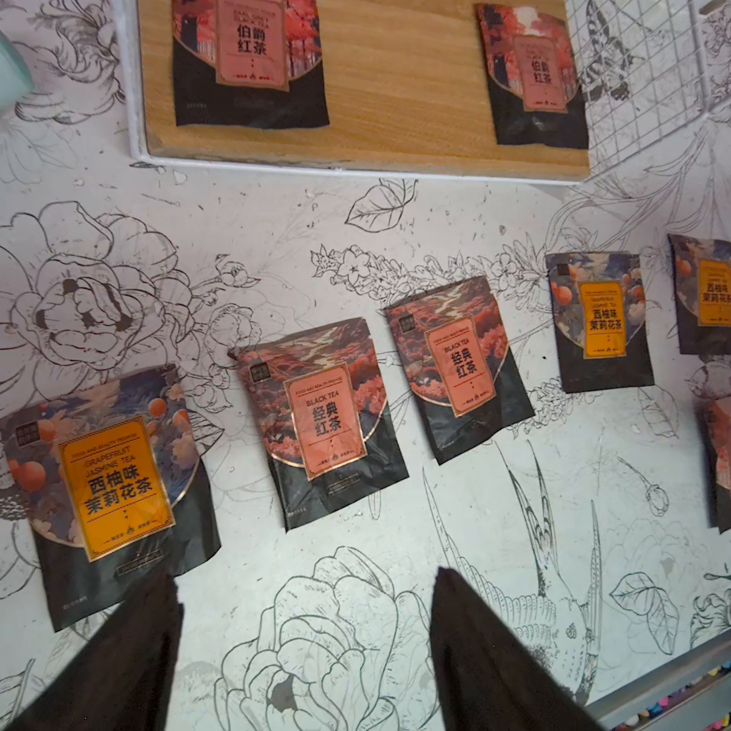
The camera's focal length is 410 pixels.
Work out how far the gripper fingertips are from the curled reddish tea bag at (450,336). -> Close to 0.186 m.
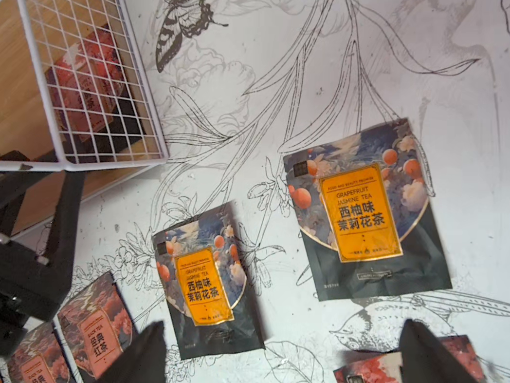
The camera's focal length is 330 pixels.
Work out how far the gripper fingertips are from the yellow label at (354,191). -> Close to 0.114 m.
